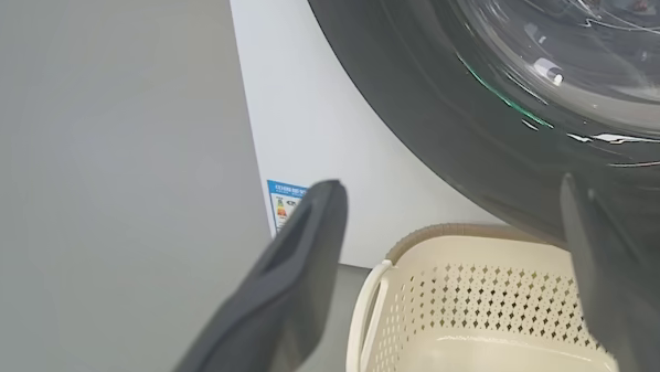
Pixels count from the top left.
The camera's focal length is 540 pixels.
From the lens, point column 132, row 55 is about 90.5 cm away.
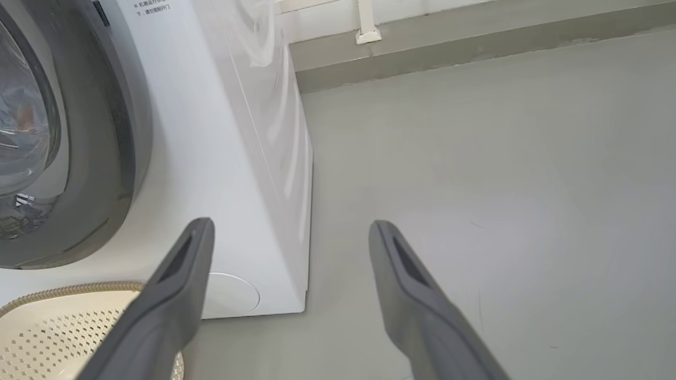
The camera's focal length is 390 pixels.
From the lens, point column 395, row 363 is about 48.1 cm away.
